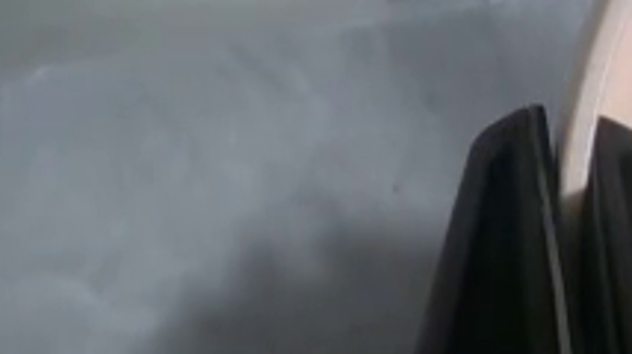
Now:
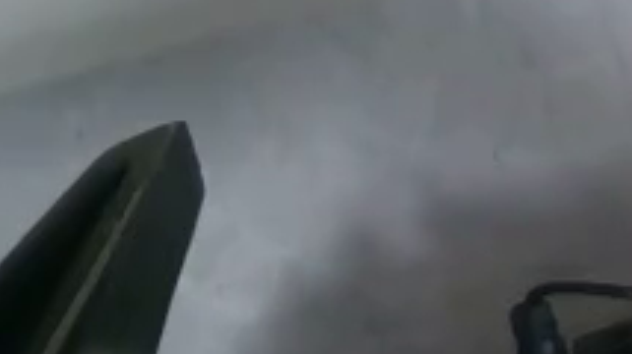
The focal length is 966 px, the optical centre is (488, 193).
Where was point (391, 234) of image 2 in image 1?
[289, 255]
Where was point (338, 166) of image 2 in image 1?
[243, 187]
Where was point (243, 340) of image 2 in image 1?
[137, 352]
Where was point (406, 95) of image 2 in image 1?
[313, 124]
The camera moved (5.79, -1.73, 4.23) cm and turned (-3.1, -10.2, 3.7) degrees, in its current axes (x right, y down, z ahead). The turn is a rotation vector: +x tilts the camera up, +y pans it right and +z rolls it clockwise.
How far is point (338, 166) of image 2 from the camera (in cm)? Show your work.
Same point in image 1: (243, 187)
Lens distortion: small
Without the rotation = (243, 187) rotated by (3.1, 10.2, -3.7) degrees = (418, 145)
Parallax in x = 418 − 338 = 80 px
Pixels from centre = 418 − 488 = -70 px
Depth = (focal length × move right − pixels from centre × move ahead) / parallax = (966 × 5.79 − (-70) × 4.23) / 80 = (5593.14 − (-296.1)) / 80 = 5889.24 / 80 = 73.6 cm
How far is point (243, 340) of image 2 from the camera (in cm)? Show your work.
Same point in image 1: (137, 352)
Lens distortion: small
Without the rotation = (137, 352) rotated by (3.1, 10.2, -3.7) degrees = (332, 308)
Parallax in x = 332 − 243 = 89 px
Pixels from centre = 332 − 488 = -156 px
Depth = (focal length × move right − pixels from centre × move ahead) / parallax = (966 × 5.79 − (-156) × 4.23) / 89 = (5593.14 − (-659.88)) / 89 = 6253.02 / 89 = 70.3 cm
